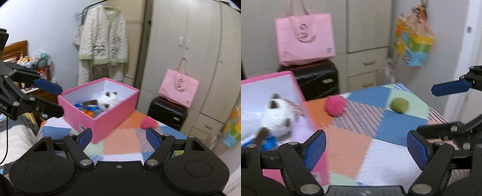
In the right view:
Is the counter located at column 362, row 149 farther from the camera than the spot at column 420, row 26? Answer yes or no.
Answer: No.
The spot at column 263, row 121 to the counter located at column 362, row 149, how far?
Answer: Just about 22 centimetres.
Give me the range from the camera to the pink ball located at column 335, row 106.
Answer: Roughly 49 centimetres from the viewpoint.
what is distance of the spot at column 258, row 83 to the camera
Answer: That's 44 centimetres.
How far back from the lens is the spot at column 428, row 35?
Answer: Close to 97 centimetres.
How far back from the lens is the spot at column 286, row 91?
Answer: That's 49 centimetres.
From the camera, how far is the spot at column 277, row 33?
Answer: About 91 centimetres.
